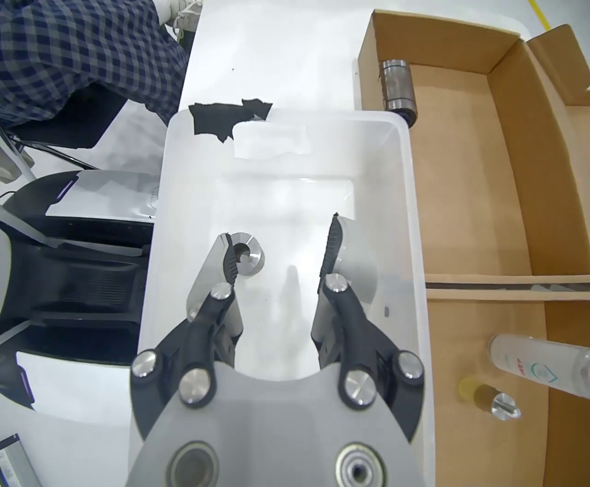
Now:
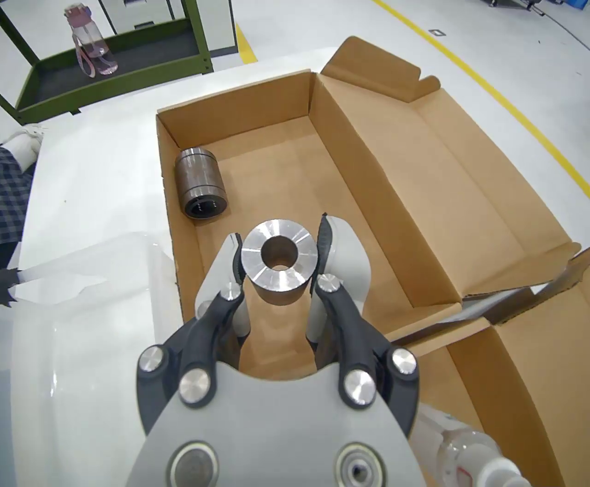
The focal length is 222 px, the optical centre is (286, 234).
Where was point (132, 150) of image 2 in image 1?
[309, 41]
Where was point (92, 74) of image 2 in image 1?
out of view
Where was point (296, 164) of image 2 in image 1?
[467, 117]
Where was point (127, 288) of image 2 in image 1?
[301, 168]
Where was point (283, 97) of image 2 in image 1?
[482, 48]
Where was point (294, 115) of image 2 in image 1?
[476, 69]
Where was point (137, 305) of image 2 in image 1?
[305, 187]
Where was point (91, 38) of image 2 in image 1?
out of view
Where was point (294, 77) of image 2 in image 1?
[504, 35]
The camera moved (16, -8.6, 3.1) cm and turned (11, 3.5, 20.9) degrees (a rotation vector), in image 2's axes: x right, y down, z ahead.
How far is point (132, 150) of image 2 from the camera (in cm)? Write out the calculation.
In image 1: (309, 41)
Lens distortion: too large to triangulate
Depth by eye ≈ 34.0 cm
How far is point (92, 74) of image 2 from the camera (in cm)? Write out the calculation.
In image 1: out of view, so can't triangulate
Depth by eye ≈ 71.4 cm
